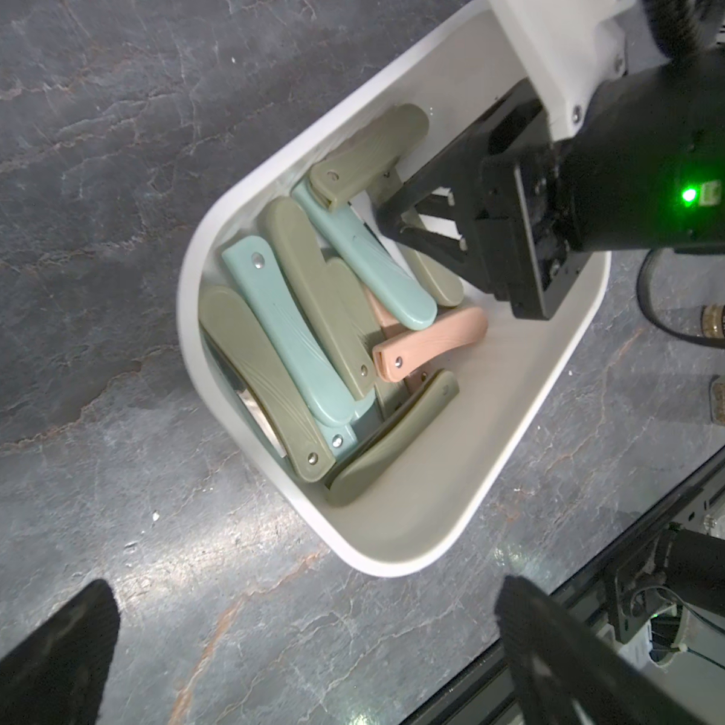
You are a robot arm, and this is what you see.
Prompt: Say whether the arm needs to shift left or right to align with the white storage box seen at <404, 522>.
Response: It's right for the white storage box seen at <404, 522>.

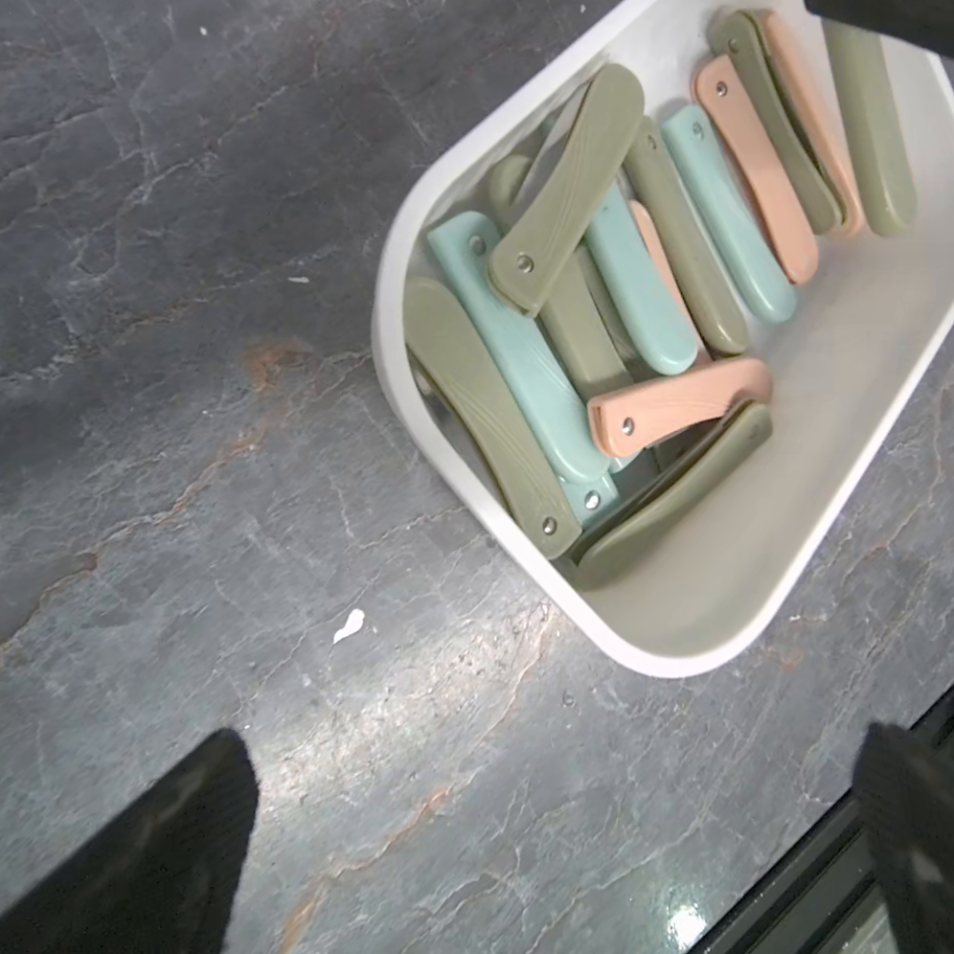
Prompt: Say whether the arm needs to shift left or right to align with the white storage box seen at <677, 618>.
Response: It's right for the white storage box seen at <677, 618>.

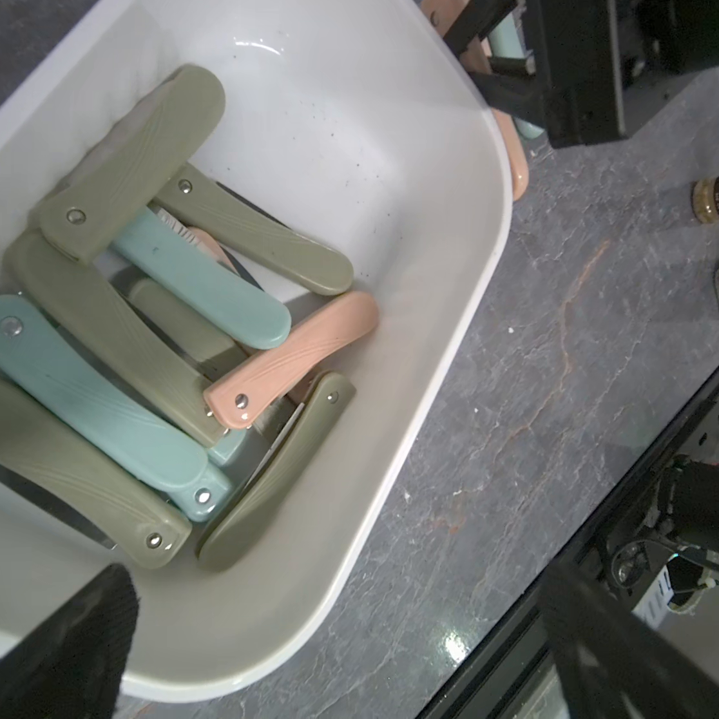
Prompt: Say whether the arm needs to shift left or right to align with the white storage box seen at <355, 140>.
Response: It's right for the white storage box seen at <355, 140>.

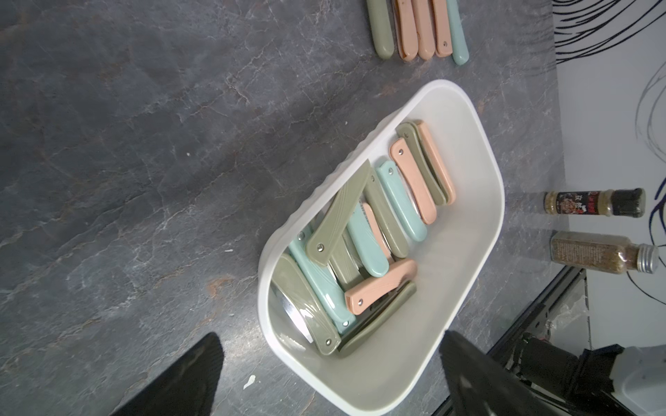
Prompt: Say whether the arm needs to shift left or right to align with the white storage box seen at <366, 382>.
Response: It's right for the white storage box seen at <366, 382>.

